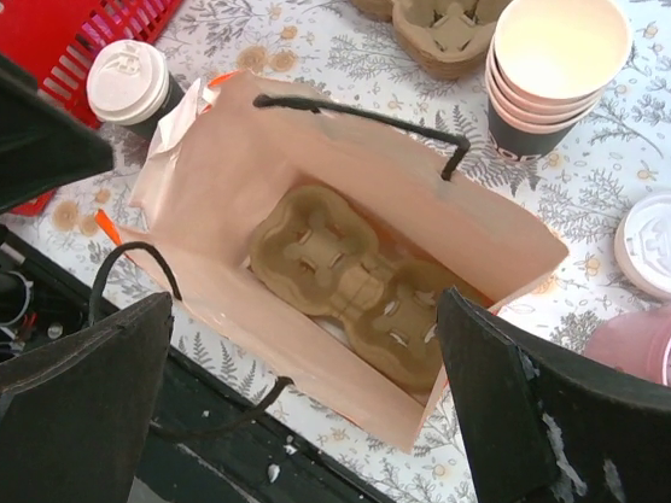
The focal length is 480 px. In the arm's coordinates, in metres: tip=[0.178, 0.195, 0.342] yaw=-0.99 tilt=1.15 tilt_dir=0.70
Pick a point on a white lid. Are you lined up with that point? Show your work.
White lid: pixel (654, 235)
Spot straight below the gripper: (393, 348)
Error right in the picture ≈ 0.226 m
Error up in the picture ≈ 0.091 m
Picture right, in the arm's axes = (cos(yaw), sin(yaw)) = (cos(-0.99), sin(-0.99)) = (0.549, -0.836)
Picture up, in the arm's axes = (-sin(yaw), cos(yaw)) = (0.836, 0.549)
Move = error right * picture right + error up * picture up = 0.226 * (0.549, -0.836) + 0.091 * (0.836, 0.549) = (0.200, -0.139) m
Target = tip + move = (0.178, 0.195) + (0.200, -0.139) = (0.378, 0.056) m
Distance to move = sqrt(0.200^2 + (-0.139)^2) = 0.244 m
Lined up (within 0.02 m)? 0.244 >= 0.02, so no
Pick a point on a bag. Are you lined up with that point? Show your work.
Bag: pixel (220, 167)
Spot straight below the gripper: (393, 348)
Error right in the picture ≈ -0.099 m
Error up in the picture ≈ 0.117 m
Picture right, in the arm's axes = (cos(yaw), sin(yaw)) = (cos(-0.99), sin(-0.99)) = (0.549, -0.836)
Picture up, in the arm's axes = (-sin(yaw), cos(yaw)) = (0.836, 0.549)
Move = error right * picture right + error up * picture up = -0.099 * (0.549, -0.836) + 0.117 * (0.836, 0.549) = (0.043, 0.147) m
Target = tip + move = (0.178, 0.195) + (0.043, 0.147) = (0.221, 0.342) m
Distance to move = sqrt(0.043^2 + 0.147^2) = 0.153 m
Lined up (within 0.02 m)? 0.153 >= 0.02, so no
